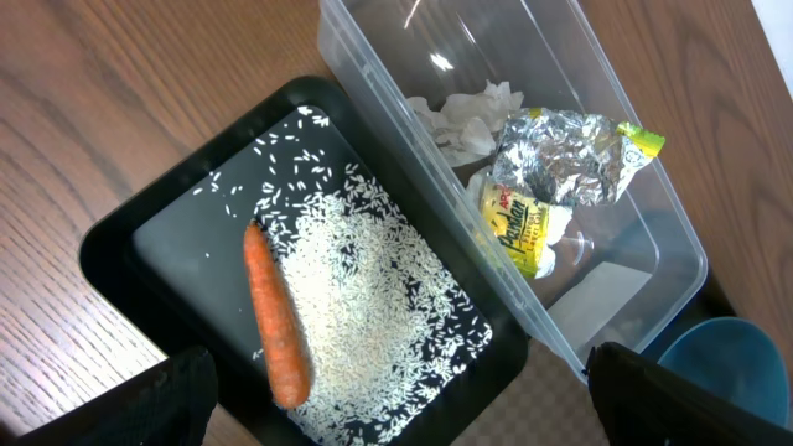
please estimate depth for the carrot seen at 279,332
(Unit: m)
Approx. 0.272 m

Estimate depth: the black tray seen at 125,264. (Unit: m)
Approx. 0.263 m

length the carrot seen at 279,332 please
(Unit: m)
Approx. 0.129 m

